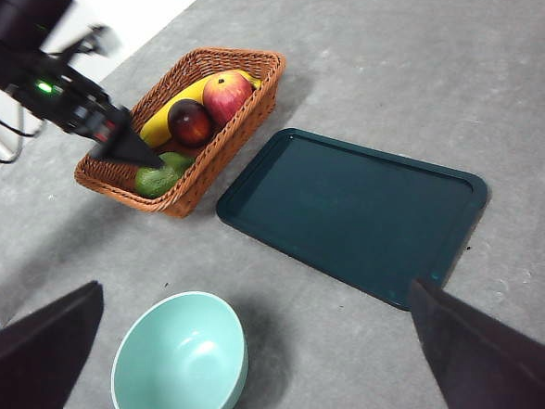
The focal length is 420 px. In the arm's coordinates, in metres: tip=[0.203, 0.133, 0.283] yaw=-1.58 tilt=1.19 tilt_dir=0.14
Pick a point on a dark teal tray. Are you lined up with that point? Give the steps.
Dark teal tray: pixel (376, 219)
Spot straight below the gripper: below the image
Error right in the image ≈ 0.043 m
Error up in the image ≈ 0.221 m
Image right, in the arm's axes = (cos(yaw), sin(yaw)) = (cos(-1.58), sin(-1.58)) = (-0.009, -1.000)
Image up, in the arm's axes = (-sin(yaw), cos(yaw)) = (1.000, -0.009)
Move = error right × image right + error up × image up = 0.043 × (-0.009, -1.000) + 0.221 × (1.000, -0.009) = (0.221, -0.045) m
Target = tip + move = (0.203, 0.133) + (0.221, -0.045) = (0.424, 0.088) m
Distance to move = √(0.221² + (-0.045)²) = 0.226 m
Lined up (within 0.02 m)? 0.226 ≥ 0.02, so no
